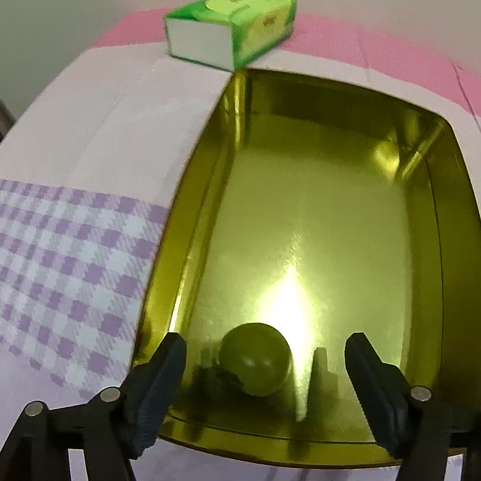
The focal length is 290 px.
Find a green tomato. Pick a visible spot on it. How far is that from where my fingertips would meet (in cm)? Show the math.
Where the fingertips would meet: pixel (265, 337), depth ≈ 13.1 cm
Green tomato: pixel (256, 352), depth ≈ 12.3 cm
Ahead = object depth - fingertip depth = 12.3 - 13.1 = -0.8 cm
Right of the fingertips ≈ -0.4 cm
Down from the fingertips ≈ 0.5 cm
Total distance = √(ahead² + right² + down²) = √((-0.8)² + (-0.4)² + 0.5²) = 1.0 cm
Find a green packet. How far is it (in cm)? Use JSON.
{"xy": [227, 29], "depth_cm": 19.8}
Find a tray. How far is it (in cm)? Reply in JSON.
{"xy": [325, 217], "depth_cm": 18.5}
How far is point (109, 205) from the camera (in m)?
0.180
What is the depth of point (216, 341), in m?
0.154
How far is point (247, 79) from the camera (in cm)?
18.0
